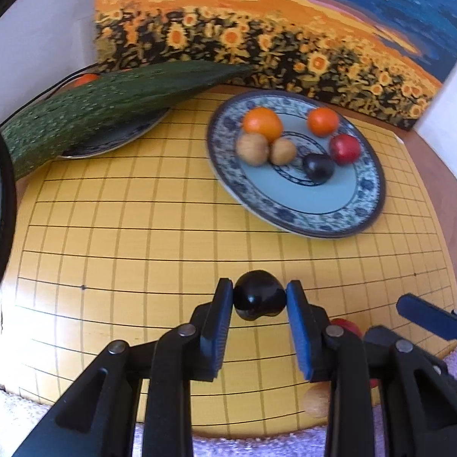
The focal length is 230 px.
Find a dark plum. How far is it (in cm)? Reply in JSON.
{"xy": [258, 294], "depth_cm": 11.3}
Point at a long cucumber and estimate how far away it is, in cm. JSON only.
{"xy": [88, 107], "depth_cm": 12.6}
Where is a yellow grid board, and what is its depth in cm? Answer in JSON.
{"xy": [123, 255], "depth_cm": 14.0}
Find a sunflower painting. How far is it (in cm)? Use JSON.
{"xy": [267, 35], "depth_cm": 19.8}
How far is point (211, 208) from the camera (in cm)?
17.1
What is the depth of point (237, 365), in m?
0.128
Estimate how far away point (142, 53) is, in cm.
19.3
